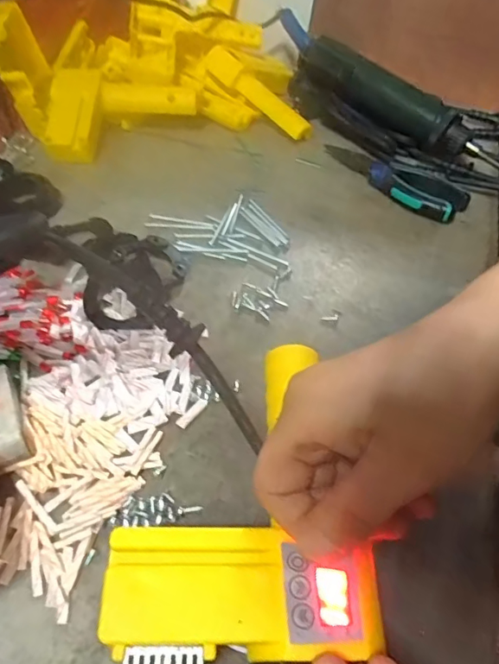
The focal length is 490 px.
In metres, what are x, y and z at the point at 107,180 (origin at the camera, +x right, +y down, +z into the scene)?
(-0.142, -0.152, 0.496)

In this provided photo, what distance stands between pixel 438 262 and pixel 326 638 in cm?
32.3

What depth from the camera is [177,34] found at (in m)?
0.561

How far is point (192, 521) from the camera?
26.3cm

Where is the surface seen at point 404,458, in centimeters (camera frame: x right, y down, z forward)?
(5.5, 4.5, 17.4)

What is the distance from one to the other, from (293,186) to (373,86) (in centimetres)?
14.7

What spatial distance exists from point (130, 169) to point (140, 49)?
5.96 inches

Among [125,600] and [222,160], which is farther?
[222,160]

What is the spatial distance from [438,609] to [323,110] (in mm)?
528

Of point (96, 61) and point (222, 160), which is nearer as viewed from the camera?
point (222, 160)

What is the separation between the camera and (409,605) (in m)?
0.242

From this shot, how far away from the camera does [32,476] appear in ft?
0.882

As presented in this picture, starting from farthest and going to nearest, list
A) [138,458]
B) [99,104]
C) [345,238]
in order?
[99,104] → [345,238] → [138,458]

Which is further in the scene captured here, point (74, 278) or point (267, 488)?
point (74, 278)

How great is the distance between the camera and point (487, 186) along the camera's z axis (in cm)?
50.4

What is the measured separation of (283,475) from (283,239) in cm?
28.1

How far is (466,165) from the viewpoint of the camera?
51.5 centimetres

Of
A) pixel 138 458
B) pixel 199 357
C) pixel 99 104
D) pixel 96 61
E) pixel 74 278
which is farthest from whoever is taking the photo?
pixel 96 61

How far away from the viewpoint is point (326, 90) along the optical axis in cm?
57.9

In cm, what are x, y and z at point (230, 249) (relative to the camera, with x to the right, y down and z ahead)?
(-1.6, -6.9, 42.0)

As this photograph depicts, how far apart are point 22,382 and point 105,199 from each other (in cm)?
22.3

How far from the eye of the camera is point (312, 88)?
1.978ft

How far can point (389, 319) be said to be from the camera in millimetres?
377
